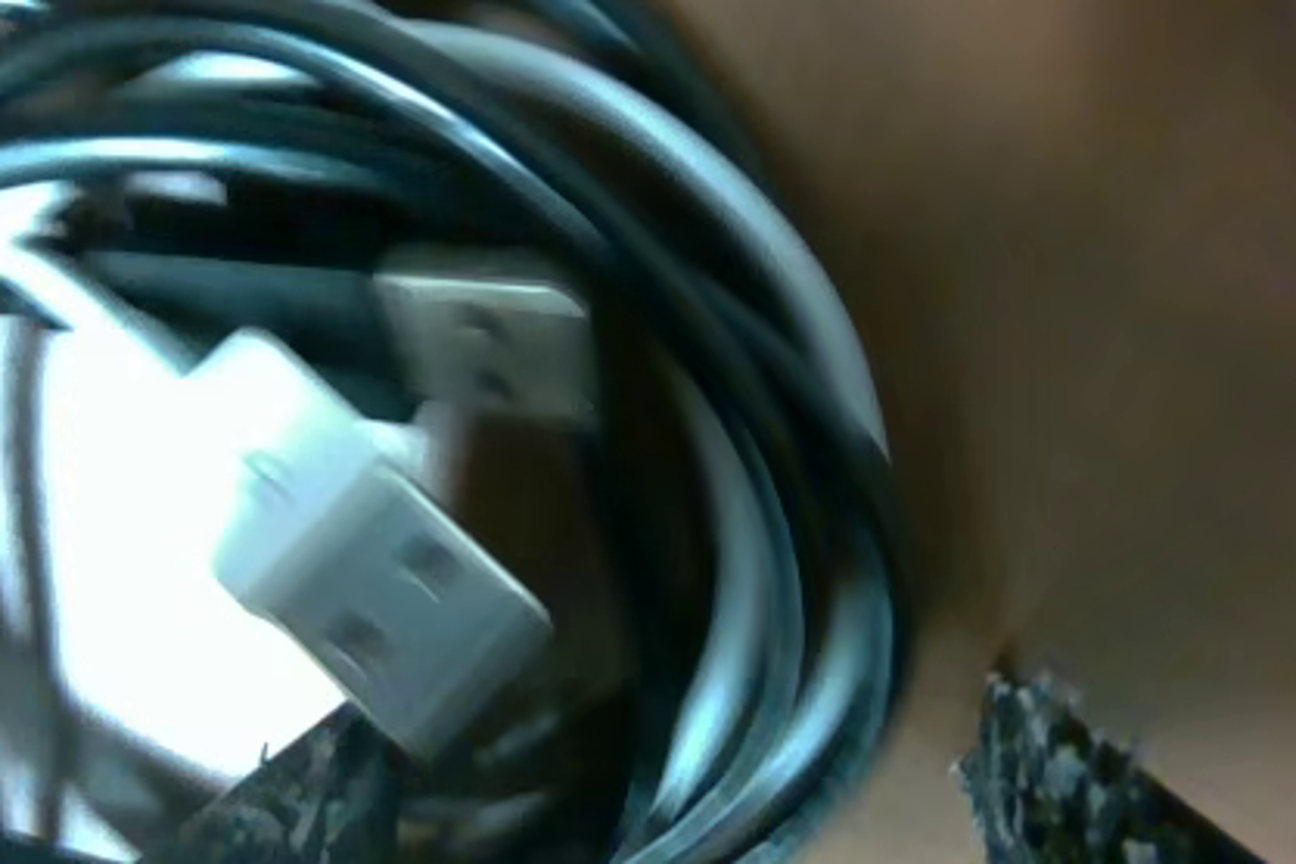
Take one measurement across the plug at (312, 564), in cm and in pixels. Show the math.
Physical size ≈ 1.6 cm
Edge pixels: (263, 614), (403, 474)
Size in the image = sqrt((403 - 263)^2 + (614 - 474)^2) = 198 px
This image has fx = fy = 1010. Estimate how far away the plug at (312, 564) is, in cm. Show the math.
Distance = focal length * physical size / size in the image = 1010 * 1.6 / 198 = 8.2 cm
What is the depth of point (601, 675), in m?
0.09
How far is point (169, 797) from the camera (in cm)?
10.3
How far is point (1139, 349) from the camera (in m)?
0.08
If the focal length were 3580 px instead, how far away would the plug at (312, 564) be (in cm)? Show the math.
Distance = focal length * physical size / size in the image = 3580 * 1.6 / 198 = 28.9 cm
